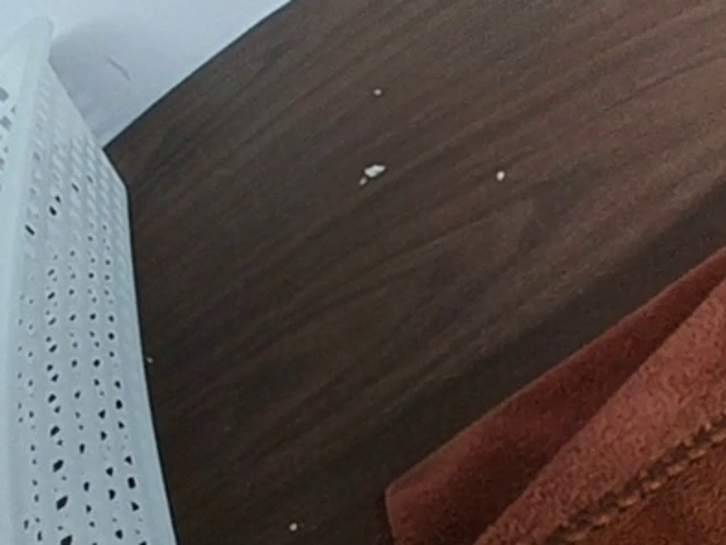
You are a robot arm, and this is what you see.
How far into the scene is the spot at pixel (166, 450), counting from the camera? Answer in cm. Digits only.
23.4
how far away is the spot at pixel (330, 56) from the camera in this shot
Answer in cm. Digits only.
31.0
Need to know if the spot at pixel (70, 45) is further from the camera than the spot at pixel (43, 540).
yep
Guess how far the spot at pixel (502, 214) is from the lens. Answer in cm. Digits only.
21.5
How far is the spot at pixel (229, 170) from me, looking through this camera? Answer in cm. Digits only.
30.0
